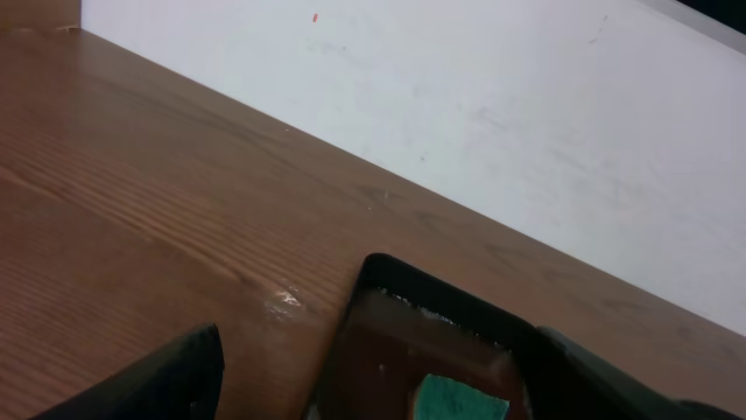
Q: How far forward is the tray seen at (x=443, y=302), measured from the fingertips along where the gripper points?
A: about 8.2 inches
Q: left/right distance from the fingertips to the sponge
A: right: 2.4 inches
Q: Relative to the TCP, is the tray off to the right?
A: yep
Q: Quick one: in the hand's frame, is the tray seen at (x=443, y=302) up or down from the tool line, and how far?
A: down: 6.3 inches
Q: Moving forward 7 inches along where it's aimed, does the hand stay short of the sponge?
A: nope
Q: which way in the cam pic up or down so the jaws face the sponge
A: down
